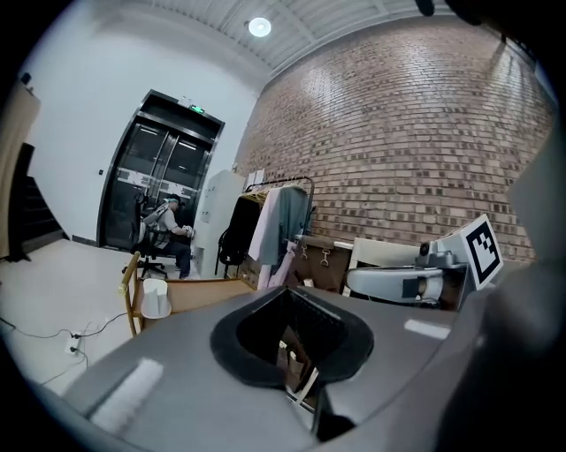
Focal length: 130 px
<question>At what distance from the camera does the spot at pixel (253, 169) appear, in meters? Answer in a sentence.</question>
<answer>Looking through the camera, the spot at pixel (253, 169) is about 2.2m away.</answer>
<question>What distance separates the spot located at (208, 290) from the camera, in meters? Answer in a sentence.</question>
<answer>The distance between the lens and the spot located at (208, 290) is 0.6m.</answer>
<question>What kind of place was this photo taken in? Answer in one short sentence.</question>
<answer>It is a high-ceilinged indoor room with a brick wall, a white wall and dark glass doors.</answer>
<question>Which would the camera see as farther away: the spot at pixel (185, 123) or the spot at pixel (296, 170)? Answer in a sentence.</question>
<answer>Of the spot at pixel (185, 123) and the spot at pixel (296, 170), the one with the larger depth is the spot at pixel (185, 123).</answer>
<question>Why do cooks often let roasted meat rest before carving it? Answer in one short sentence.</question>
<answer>Resting helps the meat hold on to more of its juices when it is cut.</answer>
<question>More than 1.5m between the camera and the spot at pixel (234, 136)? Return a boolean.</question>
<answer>true</answer>
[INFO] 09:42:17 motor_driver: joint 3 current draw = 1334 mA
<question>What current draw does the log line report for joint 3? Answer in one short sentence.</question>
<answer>The log line reports a current draw of 1334 mA for joint 3.</answer>
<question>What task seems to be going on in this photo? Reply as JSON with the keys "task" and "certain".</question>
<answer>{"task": "unclear; no object is plainly being handled", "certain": false}</answer>
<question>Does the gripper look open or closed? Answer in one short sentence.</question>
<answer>It's hard to tell from this view whether the gripper is open or closed.</answer>
